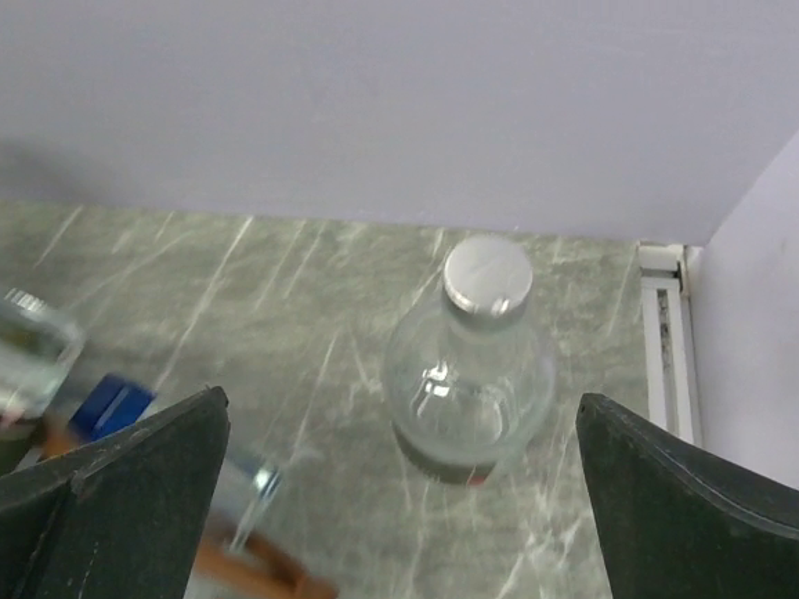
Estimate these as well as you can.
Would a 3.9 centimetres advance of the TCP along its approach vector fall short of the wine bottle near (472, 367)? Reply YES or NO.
YES
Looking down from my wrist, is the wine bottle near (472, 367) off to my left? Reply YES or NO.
NO
